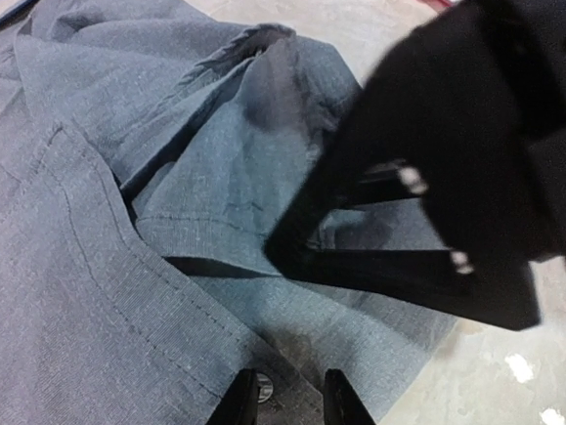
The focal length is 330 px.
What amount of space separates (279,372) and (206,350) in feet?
0.08

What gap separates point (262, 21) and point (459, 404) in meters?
0.28

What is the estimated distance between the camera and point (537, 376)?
139 millimetres

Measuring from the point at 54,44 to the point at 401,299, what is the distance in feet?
0.74

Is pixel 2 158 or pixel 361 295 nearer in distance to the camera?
pixel 361 295

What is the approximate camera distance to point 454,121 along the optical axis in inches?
1.72

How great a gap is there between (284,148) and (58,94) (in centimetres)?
12.7

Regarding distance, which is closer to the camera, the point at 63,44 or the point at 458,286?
the point at 458,286

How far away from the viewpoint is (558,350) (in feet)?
0.47

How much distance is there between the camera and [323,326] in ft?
0.36

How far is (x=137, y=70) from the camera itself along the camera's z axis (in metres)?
0.15

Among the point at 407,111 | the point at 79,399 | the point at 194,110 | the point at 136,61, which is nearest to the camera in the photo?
the point at 407,111

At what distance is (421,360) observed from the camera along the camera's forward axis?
0.383 ft

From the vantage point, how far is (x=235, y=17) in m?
0.22

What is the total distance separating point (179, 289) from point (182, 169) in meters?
0.04

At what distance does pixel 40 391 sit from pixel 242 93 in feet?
0.51

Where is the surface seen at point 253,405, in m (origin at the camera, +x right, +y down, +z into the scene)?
(-0.008, 0.054, 0.082)

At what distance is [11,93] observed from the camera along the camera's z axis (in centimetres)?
15.0

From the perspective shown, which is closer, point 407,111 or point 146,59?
point 407,111

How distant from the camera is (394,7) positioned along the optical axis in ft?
0.80

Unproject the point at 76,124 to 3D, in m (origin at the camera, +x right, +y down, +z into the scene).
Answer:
(-0.100, -0.042, 0.136)

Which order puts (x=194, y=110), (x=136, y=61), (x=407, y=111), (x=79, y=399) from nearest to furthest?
(x=407, y=111)
(x=79, y=399)
(x=194, y=110)
(x=136, y=61)

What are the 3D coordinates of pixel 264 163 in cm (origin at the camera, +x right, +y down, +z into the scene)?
(-0.7, -1.9, 12.9)
